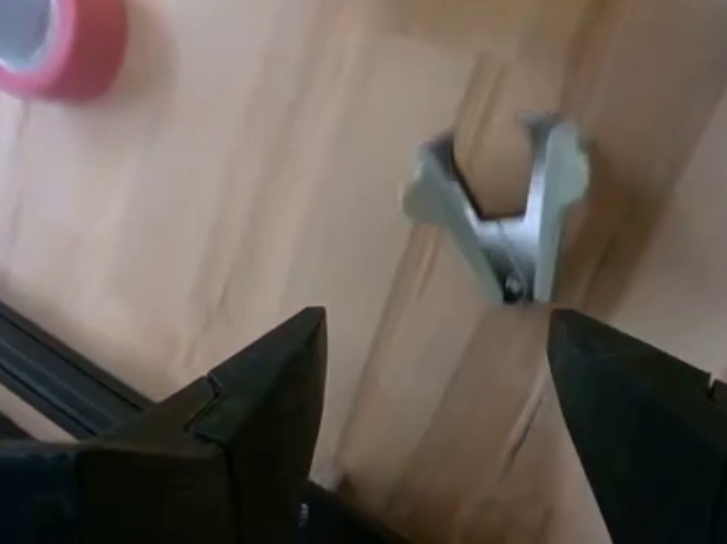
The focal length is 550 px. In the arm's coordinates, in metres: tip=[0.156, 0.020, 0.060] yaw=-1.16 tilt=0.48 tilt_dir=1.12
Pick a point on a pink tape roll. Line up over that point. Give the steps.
Pink tape roll: at (46, 22)
Where the gripper would land: (491, 305)
Gap right in the picture ≈ -0.167 m
Gap up in the picture ≈ 0.108 m
Picture right, in the arm's axes = (cos(yaw), sin(yaw)) = (cos(-1.16), sin(-1.16)) = (0.399, -0.917)
Picture up, in the arm's axes = (-sin(yaw), cos(yaw)) = (0.917, 0.399)
Move = gap right · picture right + gap up · picture up = -0.167 · (0.399, -0.917) + 0.108 · (0.917, 0.399) = (0.032, 0.196) m
New position = tip + move = (0.156, 0.020) + (0.032, 0.196) = (0.188, 0.216) m
Length of the move = √(0.032² + 0.196²) = 0.199 m
Already lined up (within 0.02 m)? 0.199 ≥ 0.02, so no
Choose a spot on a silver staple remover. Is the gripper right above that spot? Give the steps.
Silver staple remover: at (499, 215)
Where the gripper would land: (491, 305)
Gap right in the picture ≈ 0.003 m
Gap up in the picture ≈ 0.029 m
Picture right, in the arm's axes = (cos(yaw), sin(yaw)) = (cos(-1.16), sin(-1.16)) = (0.399, -0.917)
Picture up, in the arm's axes = (-sin(yaw), cos(yaw)) = (0.917, 0.399)
Move = gap right · picture right + gap up · picture up = 0.003 · (0.399, -0.917) + 0.029 · (0.917, 0.399) = (0.028, 0.009) m
New position = tip + move = (0.156, 0.020) + (0.028, 0.009) = (0.184, 0.029) m
Length of the move = √(0.028² + 0.009²) = 0.029 m
Lined up (within 0.02 m)? 0.029 ≥ 0.02, so no
